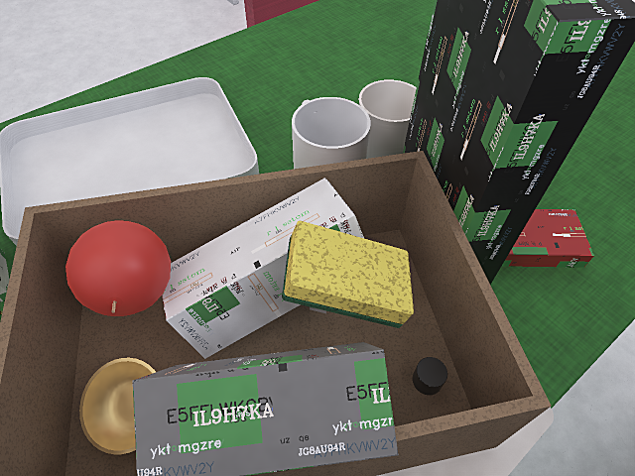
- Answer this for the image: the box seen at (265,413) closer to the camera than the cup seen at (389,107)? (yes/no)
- yes
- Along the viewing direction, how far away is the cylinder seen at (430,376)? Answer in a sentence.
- Its depth is about 0.427 meters.
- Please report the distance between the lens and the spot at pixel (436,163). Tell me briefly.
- 0.466 meters from the camera.
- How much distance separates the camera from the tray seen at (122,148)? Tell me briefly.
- Roughly 0.640 meters.
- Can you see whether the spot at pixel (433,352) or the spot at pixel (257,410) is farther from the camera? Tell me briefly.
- The spot at pixel (433,352).
